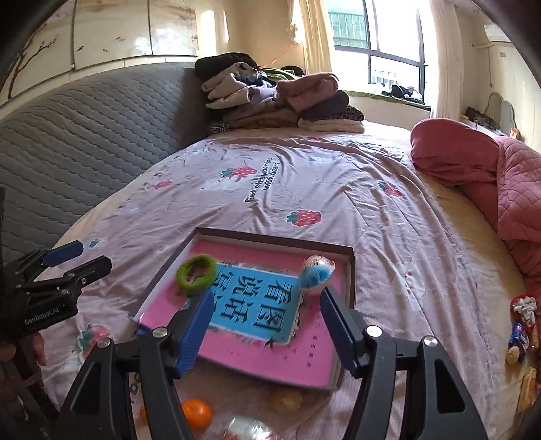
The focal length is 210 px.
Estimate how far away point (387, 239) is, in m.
0.360
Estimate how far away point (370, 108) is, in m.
2.041
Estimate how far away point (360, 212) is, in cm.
43.6
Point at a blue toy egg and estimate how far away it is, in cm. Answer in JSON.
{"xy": [318, 269], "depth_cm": 26.1}
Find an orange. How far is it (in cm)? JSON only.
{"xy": [190, 405], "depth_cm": 15.9}
